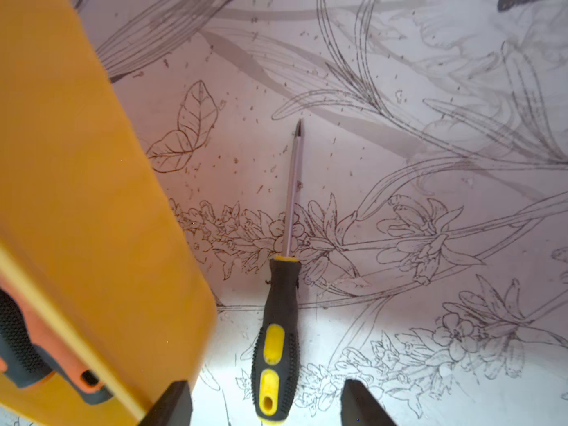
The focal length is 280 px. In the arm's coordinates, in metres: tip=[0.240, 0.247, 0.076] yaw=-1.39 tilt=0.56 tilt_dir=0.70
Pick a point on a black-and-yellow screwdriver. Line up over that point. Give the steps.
Black-and-yellow screwdriver: at (276, 339)
Where the gripper would land: (296, 346)
Gap right in the picture: about -0.010 m
Gap up in the picture: about 0.004 m
Picture right, in the arm's axes = (cos(yaw), sin(yaw)) = (cos(-1.39), sin(-1.39)) = (0.180, -0.984)
Picture up, in the arm's axes = (-sin(yaw), cos(yaw)) = (0.984, 0.180)
Move = gap right * picture right + gap up * picture up = -0.010 * (0.180, -0.984) + 0.004 * (0.984, 0.180) = (0.002, 0.011) m
Goal = tip + move = (0.240, 0.247) + (0.002, 0.011) = (0.242, 0.258) m
Distance to move = sqrt(0.002^2 + 0.011^2) = 0.011 m
Lined up to begin with (within 0.02 m)? 0.011 < 0.02, so yes
